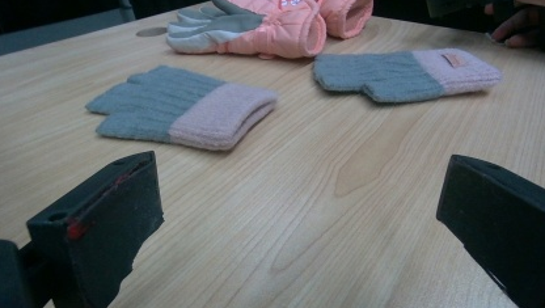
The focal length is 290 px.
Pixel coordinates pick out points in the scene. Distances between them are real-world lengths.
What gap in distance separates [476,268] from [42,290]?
6.34 inches

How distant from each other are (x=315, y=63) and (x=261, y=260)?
215mm

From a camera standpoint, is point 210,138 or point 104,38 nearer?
point 210,138

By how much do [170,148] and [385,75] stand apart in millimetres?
198

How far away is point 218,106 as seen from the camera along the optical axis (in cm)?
22.1

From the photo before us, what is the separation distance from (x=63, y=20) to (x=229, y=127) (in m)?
1.667

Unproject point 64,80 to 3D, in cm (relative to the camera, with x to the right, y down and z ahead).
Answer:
(-22.8, -8.1, 30.9)

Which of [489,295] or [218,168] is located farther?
[218,168]

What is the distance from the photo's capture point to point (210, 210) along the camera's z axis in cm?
16.3

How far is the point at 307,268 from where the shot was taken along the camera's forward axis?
0.134 m

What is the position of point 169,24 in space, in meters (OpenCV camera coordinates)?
(-0.136, -0.171, 0.373)

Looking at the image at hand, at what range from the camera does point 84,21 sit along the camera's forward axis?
1406 millimetres

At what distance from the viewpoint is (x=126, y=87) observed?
269 millimetres

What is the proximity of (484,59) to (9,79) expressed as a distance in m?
0.530

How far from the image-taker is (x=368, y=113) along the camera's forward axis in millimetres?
235

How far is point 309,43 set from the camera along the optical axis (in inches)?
12.11

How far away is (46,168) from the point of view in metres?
0.196

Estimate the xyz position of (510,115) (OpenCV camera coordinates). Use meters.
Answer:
(0.190, -0.030, 0.225)

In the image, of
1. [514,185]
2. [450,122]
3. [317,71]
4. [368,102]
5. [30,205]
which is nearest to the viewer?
[514,185]

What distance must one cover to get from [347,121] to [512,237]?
0.168 m

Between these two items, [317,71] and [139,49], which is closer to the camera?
[317,71]

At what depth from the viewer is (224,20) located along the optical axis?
33.7cm

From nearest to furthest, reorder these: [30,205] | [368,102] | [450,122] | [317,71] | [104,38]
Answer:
1. [30,205]
2. [450,122]
3. [368,102]
4. [317,71]
5. [104,38]
